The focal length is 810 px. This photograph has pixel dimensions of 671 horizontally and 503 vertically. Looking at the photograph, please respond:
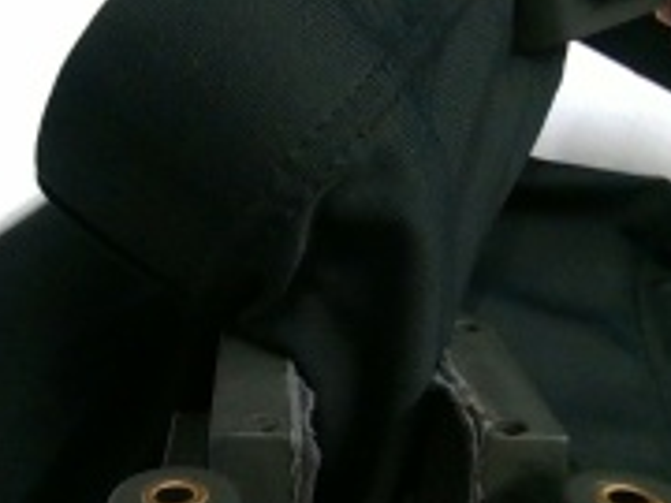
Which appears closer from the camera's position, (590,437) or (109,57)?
(109,57)

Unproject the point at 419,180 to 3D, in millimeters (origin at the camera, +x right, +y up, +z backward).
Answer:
(9, 8, -92)

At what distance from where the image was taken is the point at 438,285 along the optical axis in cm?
9.1

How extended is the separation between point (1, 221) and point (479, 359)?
12.4 cm

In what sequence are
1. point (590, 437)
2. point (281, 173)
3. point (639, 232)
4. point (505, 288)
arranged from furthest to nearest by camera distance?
point (639, 232) > point (505, 288) > point (590, 437) > point (281, 173)

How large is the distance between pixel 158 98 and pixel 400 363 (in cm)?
3.8

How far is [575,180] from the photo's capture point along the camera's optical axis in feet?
0.808

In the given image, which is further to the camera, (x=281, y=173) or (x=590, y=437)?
(x=590, y=437)

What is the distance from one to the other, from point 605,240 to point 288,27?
175 mm

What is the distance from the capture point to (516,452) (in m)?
0.077

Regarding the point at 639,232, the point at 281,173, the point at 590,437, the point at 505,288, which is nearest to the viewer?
the point at 281,173

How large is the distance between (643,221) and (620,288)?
0.027 metres

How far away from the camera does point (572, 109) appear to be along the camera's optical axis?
348 millimetres

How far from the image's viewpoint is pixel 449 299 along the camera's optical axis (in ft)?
0.311

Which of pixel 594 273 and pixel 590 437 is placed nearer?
pixel 590 437

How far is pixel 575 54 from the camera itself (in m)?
0.397

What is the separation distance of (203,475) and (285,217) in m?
0.028

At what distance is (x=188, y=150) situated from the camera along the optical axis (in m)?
0.086

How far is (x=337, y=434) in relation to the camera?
9.1 centimetres

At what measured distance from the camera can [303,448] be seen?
80 millimetres

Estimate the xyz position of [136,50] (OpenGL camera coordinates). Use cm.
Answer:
(-2.1, 2.1, -8.5)

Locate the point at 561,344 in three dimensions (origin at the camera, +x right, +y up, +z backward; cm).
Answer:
(5.7, -2.4, -20.8)

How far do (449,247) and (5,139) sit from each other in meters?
0.141
